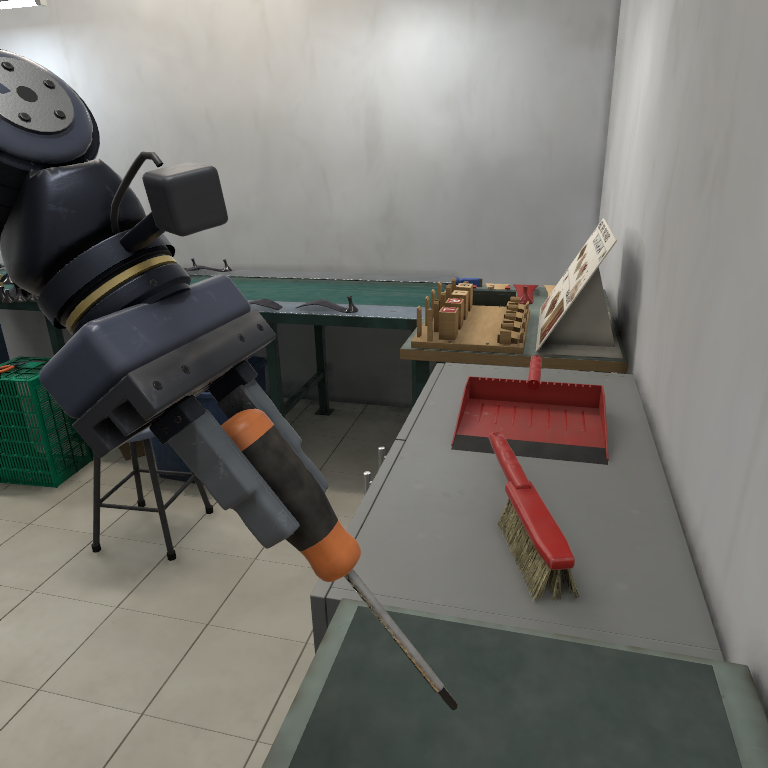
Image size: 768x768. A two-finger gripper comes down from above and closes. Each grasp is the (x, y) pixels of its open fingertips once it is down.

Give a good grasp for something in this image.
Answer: [[497, 520], [556, 514]]

